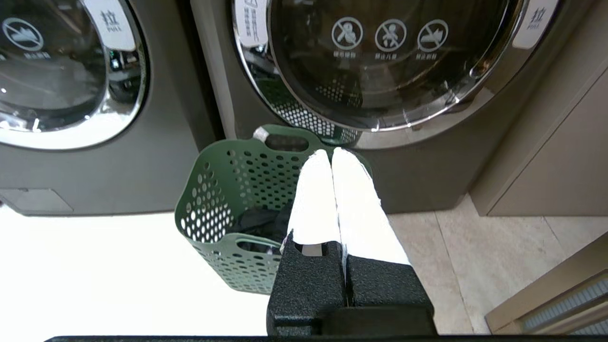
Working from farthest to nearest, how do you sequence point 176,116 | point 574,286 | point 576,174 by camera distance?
point 576,174 > point 176,116 > point 574,286

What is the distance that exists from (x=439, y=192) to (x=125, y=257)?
0.894m

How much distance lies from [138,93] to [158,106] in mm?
45

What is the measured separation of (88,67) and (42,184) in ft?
1.401

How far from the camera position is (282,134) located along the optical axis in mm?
676

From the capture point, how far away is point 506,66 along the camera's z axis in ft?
1.873

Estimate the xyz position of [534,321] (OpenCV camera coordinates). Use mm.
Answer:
(447, 292, 601)

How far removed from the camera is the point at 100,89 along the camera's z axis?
61.5 cm

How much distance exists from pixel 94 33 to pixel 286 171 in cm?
46.1

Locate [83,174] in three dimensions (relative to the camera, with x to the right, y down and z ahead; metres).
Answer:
(-0.565, 0.005, 0.781)

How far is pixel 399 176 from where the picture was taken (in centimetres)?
79.7

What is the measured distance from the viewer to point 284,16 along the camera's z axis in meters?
0.502

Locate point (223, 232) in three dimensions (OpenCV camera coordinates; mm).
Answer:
(-214, 157, 806)

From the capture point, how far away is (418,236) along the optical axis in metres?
0.900

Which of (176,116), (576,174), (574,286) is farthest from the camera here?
(576,174)

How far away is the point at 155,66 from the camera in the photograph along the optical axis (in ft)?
1.931

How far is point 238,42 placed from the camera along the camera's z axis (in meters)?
0.533

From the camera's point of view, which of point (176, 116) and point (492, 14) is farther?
point (176, 116)

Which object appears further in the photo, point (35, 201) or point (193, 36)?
point (35, 201)

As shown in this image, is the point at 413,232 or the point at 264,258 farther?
the point at 413,232

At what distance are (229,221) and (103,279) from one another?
362 mm

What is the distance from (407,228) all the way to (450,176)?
0.658 feet

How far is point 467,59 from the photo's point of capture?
0.571m
